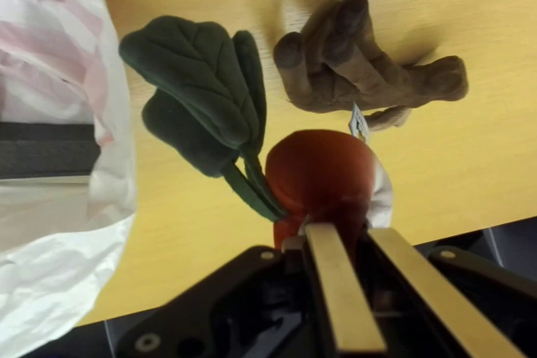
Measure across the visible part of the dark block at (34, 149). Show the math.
Real span ≈ 6.0 cm
Edges: (33, 123), (36, 177)
Apparent span = √((36 − 33)² + (177 − 123)²) = 54 px
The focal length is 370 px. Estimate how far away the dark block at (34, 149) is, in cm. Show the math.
Distance from the camera = focal length × real span / apparent span = 370 × 6.0 / 54 = 41.1 cm
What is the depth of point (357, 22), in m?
0.323
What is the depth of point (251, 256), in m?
0.115
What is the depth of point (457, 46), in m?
0.439
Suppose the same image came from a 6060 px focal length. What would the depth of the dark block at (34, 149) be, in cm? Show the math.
Distance from the camera = focal length × real span / apparent span = 6060 × 6.0 / 54 = 673.3 cm
